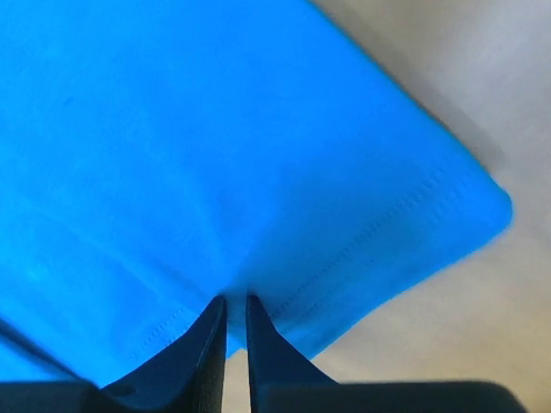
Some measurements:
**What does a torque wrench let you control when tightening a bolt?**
The tightening torque

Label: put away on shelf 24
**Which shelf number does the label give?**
The label says shelf 24.

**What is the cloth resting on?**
It's resting on a plain, light-coloured surface.

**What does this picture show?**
A dark two-fingered gripper is over a piece of bright blue fabric with a stitched hem, lying on a pale beige-grey surface.

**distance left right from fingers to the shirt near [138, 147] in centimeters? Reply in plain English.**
Probably 2.7 cm to the left.

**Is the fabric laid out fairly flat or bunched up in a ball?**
It's laid out fairly flat, with a few soft creases.

